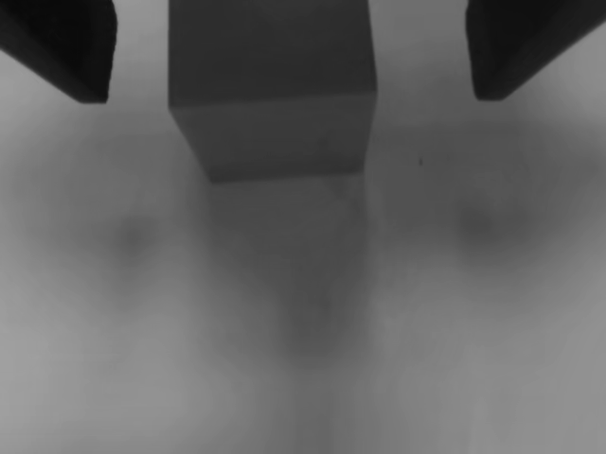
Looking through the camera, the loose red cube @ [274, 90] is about twelve centimetres away.
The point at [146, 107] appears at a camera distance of seventeen centimetres.
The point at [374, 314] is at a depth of fifteen centimetres.
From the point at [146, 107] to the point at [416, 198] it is eight centimetres.
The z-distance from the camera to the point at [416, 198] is sixteen centimetres.
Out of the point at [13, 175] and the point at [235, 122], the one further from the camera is the point at [13, 175].
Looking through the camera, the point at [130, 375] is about fourteen centimetres away.
